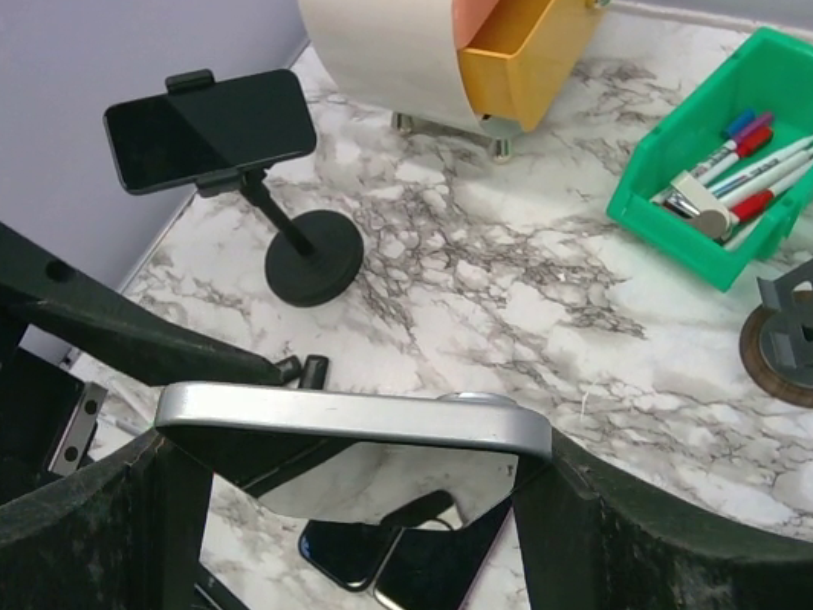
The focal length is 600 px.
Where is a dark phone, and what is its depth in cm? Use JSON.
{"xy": [249, 123], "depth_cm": 44.6}
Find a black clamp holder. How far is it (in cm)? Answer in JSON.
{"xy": [803, 341], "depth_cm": 39.6}
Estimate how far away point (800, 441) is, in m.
0.43
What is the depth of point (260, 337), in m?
0.64
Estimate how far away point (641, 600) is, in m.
0.07
